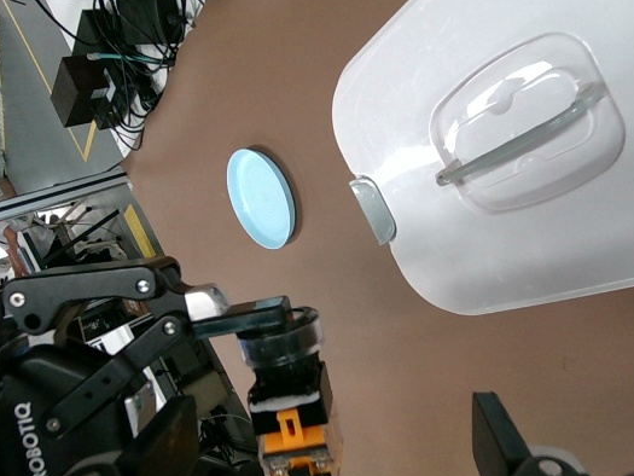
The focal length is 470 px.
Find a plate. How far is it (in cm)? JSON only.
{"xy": [259, 190], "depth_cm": 82.7}
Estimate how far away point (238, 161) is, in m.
0.82
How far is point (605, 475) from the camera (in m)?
0.54
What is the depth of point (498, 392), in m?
0.61
